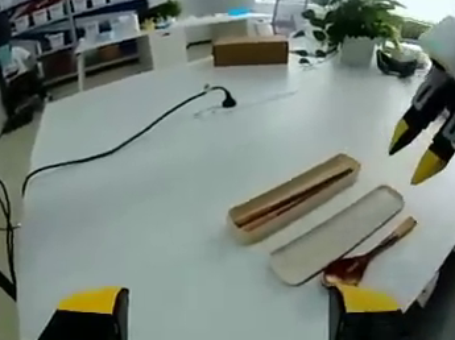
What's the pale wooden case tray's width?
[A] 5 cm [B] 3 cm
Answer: [A]
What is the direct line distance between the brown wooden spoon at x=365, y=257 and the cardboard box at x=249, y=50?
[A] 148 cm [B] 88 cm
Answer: [B]
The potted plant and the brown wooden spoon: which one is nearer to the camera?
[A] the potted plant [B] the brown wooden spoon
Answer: [B]
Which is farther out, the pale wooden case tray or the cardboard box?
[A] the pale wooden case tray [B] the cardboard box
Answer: [B]
